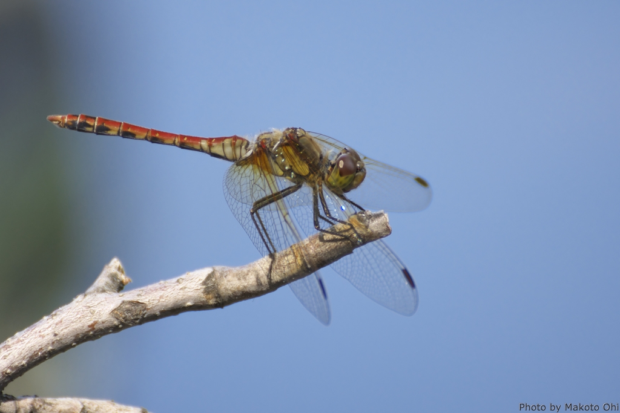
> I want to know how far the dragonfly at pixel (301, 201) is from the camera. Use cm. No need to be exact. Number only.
5
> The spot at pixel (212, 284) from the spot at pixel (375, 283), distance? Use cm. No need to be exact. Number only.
2
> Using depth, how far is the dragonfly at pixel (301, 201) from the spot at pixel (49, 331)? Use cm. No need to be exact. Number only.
3
